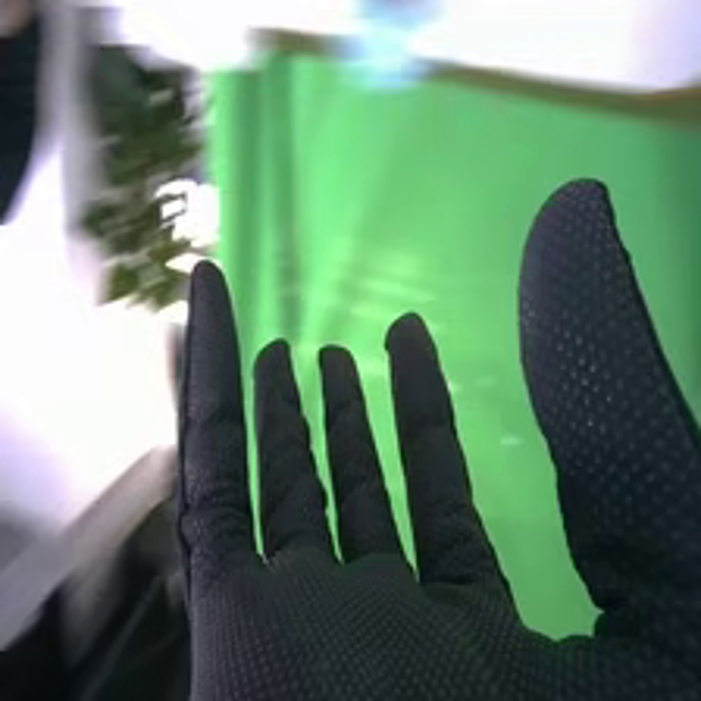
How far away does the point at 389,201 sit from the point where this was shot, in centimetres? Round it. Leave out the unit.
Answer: 110
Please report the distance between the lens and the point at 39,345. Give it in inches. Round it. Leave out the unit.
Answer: 92
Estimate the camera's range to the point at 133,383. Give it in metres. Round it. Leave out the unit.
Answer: 2.99
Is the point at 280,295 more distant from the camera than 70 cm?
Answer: yes
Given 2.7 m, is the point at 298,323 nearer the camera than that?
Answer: yes
